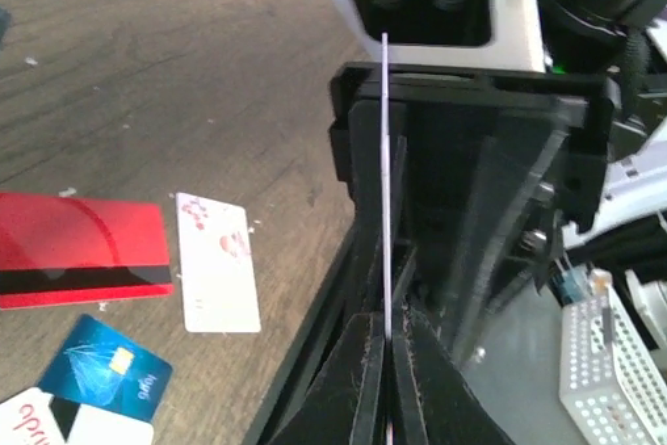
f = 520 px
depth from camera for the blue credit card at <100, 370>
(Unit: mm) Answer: approx. 231 mm
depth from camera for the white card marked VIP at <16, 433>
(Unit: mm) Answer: approx. 195 mm
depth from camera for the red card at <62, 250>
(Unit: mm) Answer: approx. 243 mm
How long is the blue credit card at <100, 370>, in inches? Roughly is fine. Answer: approx. 2 in
